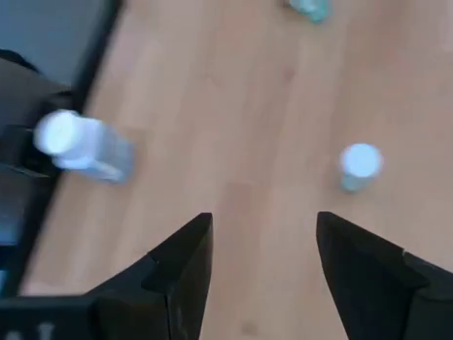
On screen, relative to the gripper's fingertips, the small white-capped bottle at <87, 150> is higher.
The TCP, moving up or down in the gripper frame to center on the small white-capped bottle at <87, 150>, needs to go 2.2 centimeters down.
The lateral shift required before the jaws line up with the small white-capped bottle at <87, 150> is 14.7 centimeters left.
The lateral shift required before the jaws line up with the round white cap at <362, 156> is 7.6 centimeters right.
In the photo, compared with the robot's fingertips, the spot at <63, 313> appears lower.
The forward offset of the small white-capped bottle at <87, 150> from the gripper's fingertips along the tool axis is 17.0 centimeters.
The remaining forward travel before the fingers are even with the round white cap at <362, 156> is 12.3 centimeters.
